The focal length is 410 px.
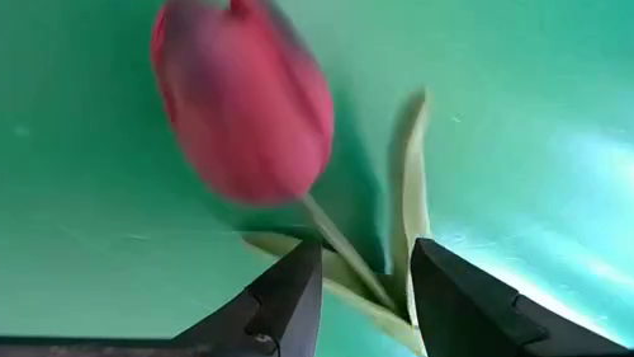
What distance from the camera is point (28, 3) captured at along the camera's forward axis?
0.082 meters

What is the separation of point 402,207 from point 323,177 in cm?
3.2

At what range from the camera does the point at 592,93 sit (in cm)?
15.5

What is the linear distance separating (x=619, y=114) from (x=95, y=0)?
0.620ft

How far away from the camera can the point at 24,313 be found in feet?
0.344

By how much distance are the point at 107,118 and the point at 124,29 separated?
21 mm

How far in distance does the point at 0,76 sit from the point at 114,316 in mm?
68

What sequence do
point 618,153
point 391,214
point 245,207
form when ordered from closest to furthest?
point 245,207
point 391,214
point 618,153

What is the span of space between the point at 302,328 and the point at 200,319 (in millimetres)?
26

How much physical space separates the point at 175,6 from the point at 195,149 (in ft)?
0.102

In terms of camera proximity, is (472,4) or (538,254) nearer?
(472,4)

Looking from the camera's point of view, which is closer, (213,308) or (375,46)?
(213,308)

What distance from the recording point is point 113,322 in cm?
11.5

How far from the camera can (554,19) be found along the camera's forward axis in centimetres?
13.5

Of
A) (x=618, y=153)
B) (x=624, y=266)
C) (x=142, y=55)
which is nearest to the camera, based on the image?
(x=142, y=55)

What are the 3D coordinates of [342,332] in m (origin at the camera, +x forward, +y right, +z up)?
(0.149, 0.009, -0.056)

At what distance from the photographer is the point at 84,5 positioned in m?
0.085

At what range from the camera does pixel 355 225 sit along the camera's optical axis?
0.131m

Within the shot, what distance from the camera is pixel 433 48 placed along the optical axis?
0.398 ft

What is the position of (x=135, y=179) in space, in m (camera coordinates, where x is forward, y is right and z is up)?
(0.103, -0.046, 0.000)

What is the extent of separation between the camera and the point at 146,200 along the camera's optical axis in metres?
0.106

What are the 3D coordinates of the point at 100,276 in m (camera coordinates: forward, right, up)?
(0.109, -0.058, -0.026)
